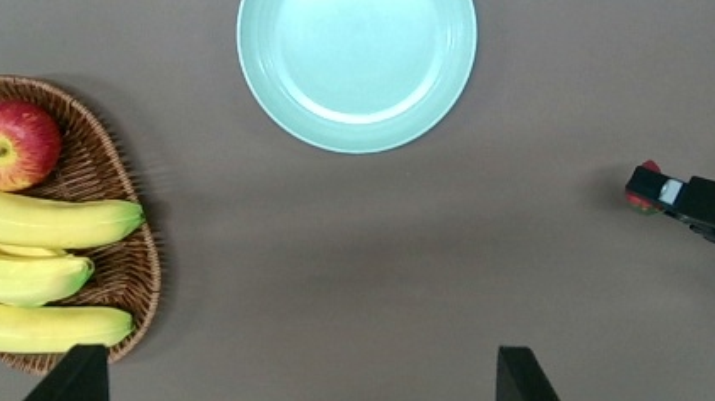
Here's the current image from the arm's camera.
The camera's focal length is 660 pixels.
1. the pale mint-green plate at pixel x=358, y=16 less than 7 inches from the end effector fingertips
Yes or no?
No
